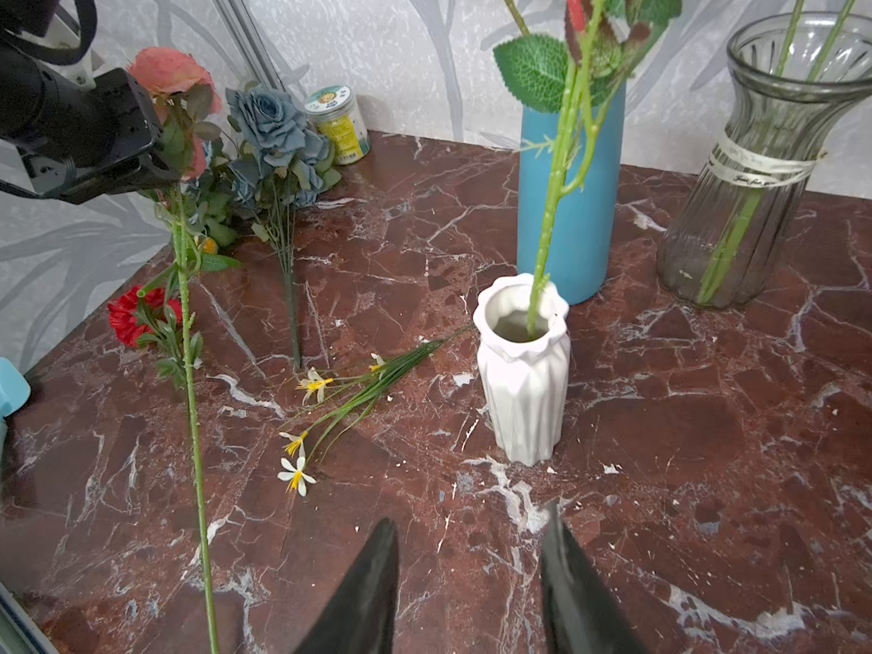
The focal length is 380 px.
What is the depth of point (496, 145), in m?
0.635
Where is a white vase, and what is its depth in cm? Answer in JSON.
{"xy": [523, 368], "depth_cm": 21.6}
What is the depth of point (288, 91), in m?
0.758
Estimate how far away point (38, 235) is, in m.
0.528
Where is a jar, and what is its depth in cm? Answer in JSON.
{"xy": [334, 113], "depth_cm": 59.4}
